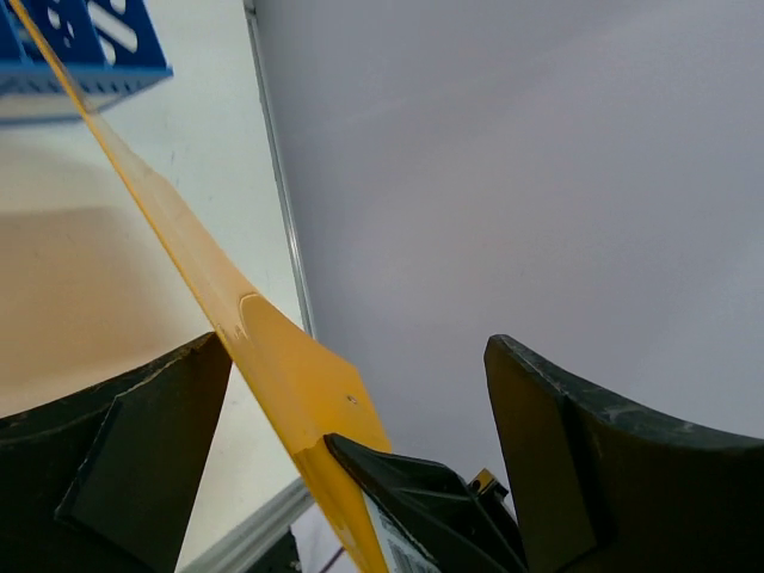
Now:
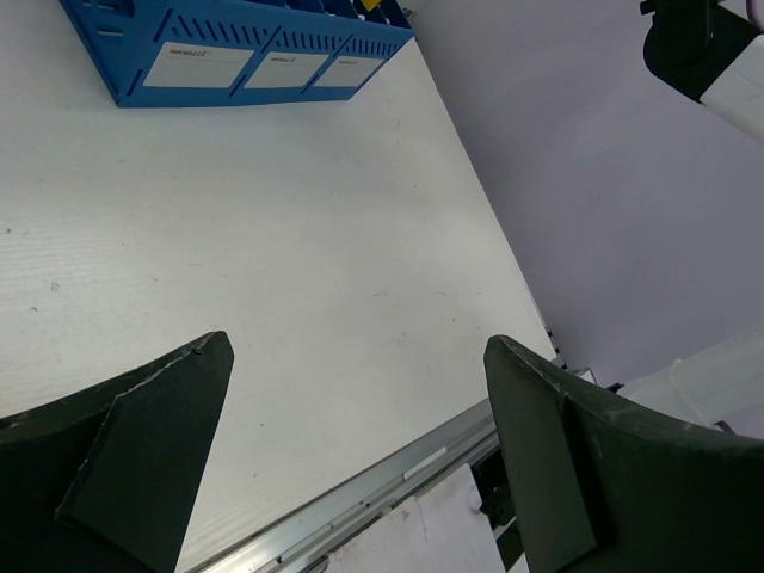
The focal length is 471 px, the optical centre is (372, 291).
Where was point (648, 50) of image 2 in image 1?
moved
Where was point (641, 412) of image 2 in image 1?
on the gripper
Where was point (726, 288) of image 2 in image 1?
hidden
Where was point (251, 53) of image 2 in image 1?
out of view
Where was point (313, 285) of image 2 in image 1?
out of view
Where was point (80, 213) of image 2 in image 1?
out of view
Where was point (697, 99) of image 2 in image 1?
moved
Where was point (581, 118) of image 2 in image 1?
[418, 202]
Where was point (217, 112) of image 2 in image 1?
out of view
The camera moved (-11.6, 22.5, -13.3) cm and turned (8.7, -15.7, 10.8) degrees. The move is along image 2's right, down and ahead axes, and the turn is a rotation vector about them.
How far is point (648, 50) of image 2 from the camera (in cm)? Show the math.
Same point in image 1: it moved, so can't triangulate
Estimated depth: about 36.6 cm
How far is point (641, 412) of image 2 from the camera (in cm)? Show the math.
Same point in image 1: it moves with the camera, so can't triangulate
Estimated depth: about 8.4 cm
